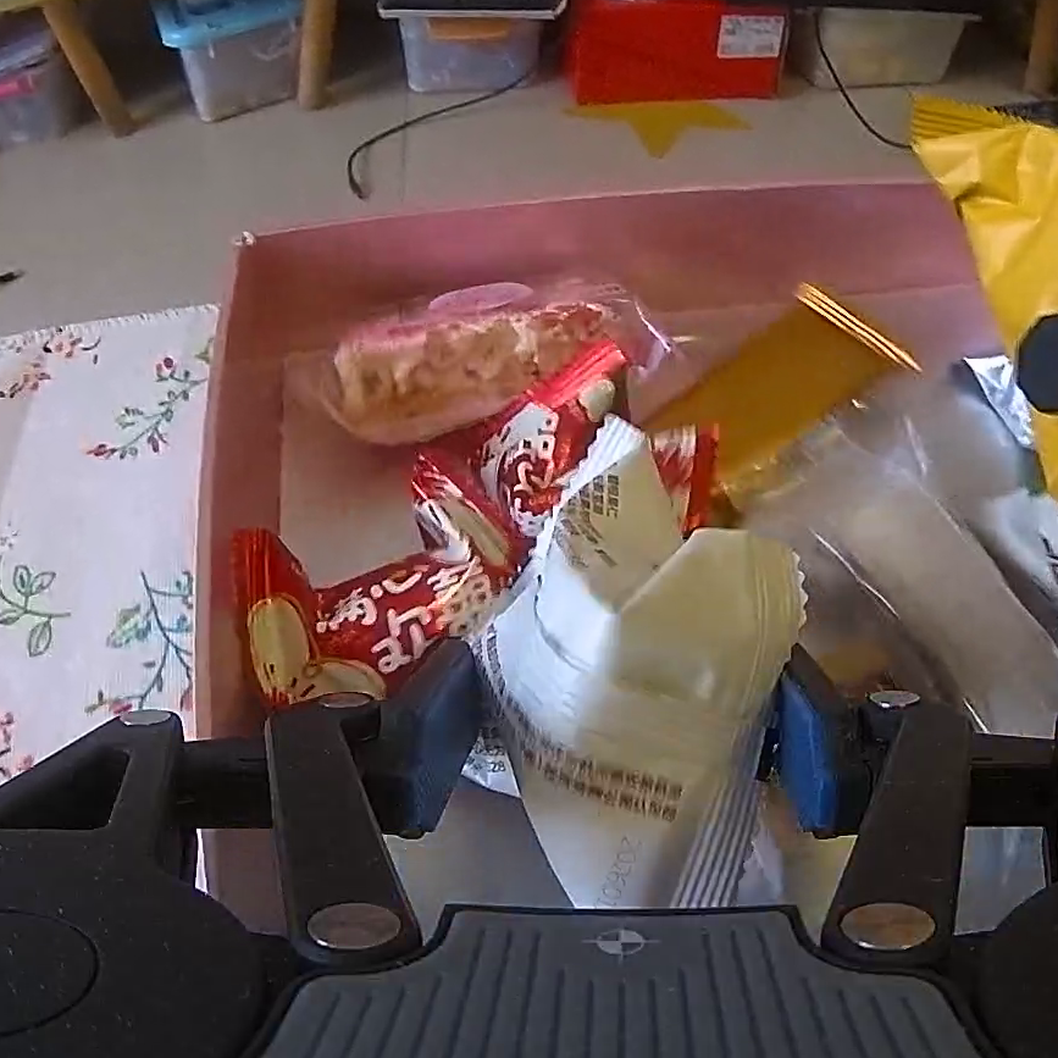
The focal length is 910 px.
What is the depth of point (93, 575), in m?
0.204
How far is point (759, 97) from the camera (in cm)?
94.9
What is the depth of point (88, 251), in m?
0.747
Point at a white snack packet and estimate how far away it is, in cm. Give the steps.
Position in the image: (647, 698)
Edges: (502, 608), (754, 747)
Size in the image = sqrt((754 - 502)**2 + (747 - 608)**2) = 288 px
Physical size ~ 4.0 cm
Distance from the camera = focal length * physical size / size in the image = 910 * 4.0 / 288 = 12.6 cm
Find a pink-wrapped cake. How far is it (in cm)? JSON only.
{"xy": [452, 366], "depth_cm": 21.3}
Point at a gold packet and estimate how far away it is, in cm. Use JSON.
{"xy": [793, 380], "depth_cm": 23.5}
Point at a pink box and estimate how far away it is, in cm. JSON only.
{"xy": [572, 242], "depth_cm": 24.2}
